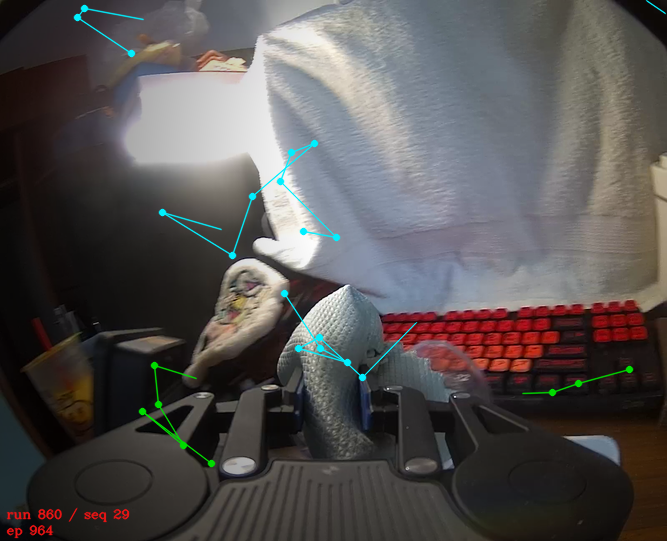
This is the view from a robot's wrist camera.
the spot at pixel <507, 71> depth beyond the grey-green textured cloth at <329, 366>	8.3 centimeters
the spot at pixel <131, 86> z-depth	33.9 centimeters
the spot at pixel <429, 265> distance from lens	36.5 centimeters
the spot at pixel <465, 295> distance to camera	33.3 centimeters
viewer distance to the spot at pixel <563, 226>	24.6 centimeters
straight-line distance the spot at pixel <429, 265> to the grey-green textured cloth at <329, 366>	28.8 centimeters
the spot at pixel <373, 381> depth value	10.4 centimeters
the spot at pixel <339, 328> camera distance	12.0 centimeters
